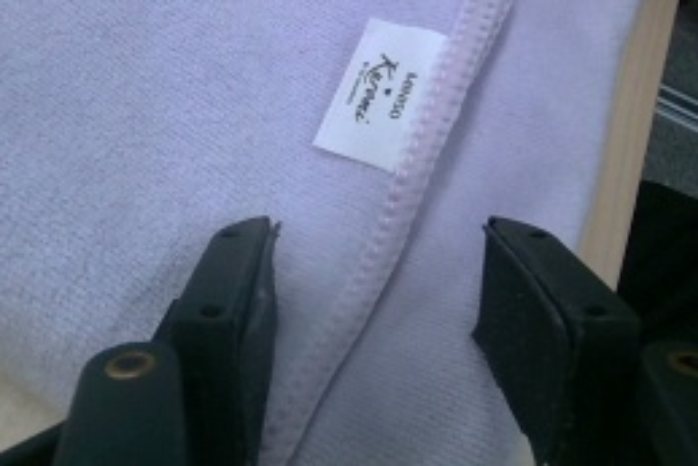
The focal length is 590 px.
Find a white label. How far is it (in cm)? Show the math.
Location: (378, 90)
Edges: (344, 78), (417, 104)
Apparent size = √((417 - 344)² + (104 - 78)²) = 77 px
Real size ≈ 1.9 cm
Depth = focal length × real size / apparent size = 590 × 1.9 / 77 = 14.6 cm
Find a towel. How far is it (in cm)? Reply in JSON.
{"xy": [87, 79], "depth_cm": 12.5}
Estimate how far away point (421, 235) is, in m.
0.12
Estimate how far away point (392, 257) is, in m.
0.11
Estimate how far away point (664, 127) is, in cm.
112.6
